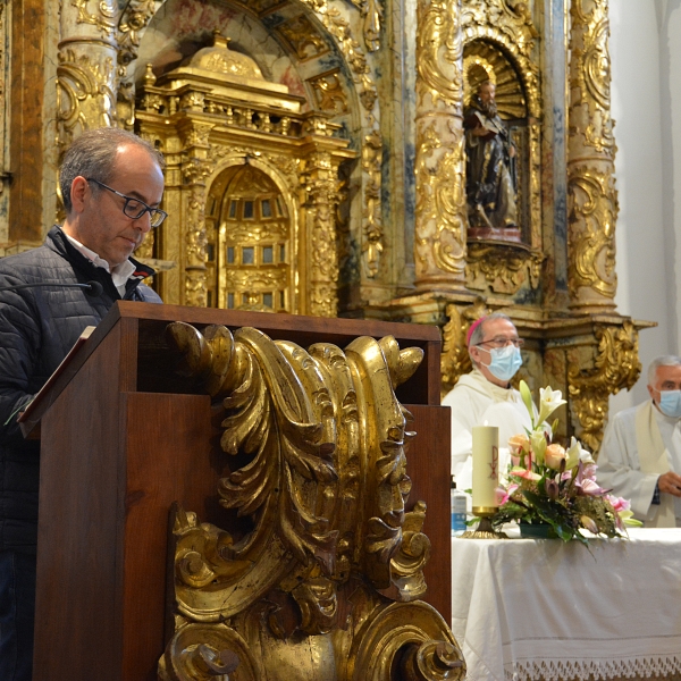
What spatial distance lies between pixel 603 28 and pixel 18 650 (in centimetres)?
761

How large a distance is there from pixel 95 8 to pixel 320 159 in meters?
1.98

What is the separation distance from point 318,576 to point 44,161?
209 inches

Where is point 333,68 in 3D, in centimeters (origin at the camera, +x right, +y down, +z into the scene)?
(-5, -191, 779)

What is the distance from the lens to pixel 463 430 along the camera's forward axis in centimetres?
523

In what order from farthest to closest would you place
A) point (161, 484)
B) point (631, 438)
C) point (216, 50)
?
point (216, 50) → point (631, 438) → point (161, 484)

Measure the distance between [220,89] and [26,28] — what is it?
1374mm

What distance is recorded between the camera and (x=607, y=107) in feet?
28.0

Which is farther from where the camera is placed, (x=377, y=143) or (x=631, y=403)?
(x=631, y=403)

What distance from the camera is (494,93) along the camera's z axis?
27.6 ft

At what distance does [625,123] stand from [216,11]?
155 inches

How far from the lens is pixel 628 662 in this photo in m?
3.52

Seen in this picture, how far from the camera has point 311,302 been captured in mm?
7445

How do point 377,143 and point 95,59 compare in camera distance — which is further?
point 377,143

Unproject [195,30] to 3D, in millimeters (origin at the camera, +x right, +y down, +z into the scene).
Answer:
(-990, -2123, 7582)

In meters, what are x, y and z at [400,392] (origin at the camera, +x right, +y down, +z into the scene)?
(0.09, 0.08, 1.66)

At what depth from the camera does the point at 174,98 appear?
23.5 feet

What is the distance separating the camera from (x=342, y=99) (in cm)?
785

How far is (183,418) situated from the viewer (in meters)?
1.32

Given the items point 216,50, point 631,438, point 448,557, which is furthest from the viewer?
point 216,50

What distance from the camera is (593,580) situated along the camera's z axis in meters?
3.59

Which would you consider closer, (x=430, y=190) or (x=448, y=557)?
(x=448, y=557)

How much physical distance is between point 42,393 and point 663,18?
9.46 m
